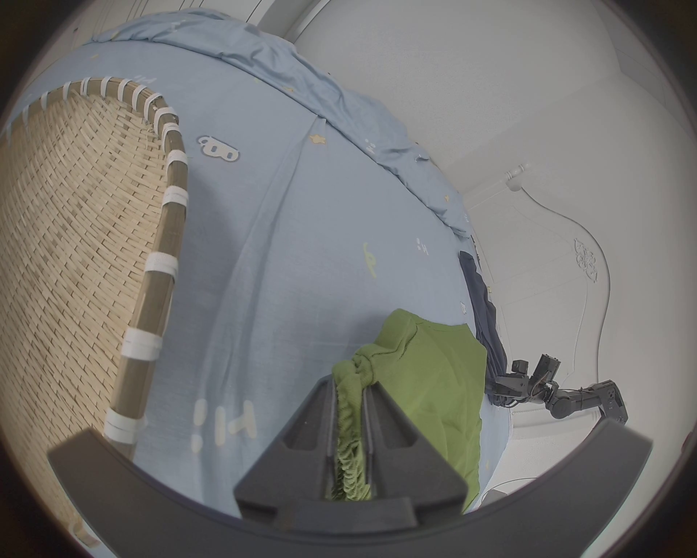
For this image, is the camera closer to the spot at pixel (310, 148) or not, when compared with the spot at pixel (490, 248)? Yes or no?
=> Yes.
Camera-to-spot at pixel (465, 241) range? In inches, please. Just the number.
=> 31.5
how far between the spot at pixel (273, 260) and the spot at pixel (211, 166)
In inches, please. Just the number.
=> 4.6
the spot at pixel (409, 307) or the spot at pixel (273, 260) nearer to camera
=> spot at pixel (273, 260)
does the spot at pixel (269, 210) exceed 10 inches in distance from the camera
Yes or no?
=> No.
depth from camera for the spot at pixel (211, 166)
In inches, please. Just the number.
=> 5.6
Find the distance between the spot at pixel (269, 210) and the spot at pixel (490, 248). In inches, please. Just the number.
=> 47.1
